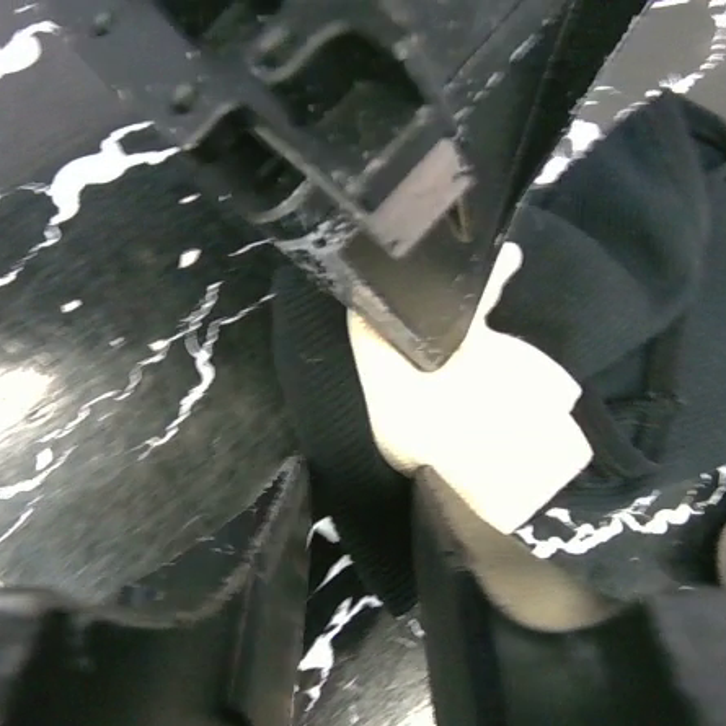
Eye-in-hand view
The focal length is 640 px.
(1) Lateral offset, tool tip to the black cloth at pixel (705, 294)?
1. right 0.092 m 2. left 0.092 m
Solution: 1
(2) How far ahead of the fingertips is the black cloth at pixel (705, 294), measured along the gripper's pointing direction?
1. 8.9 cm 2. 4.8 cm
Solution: 2
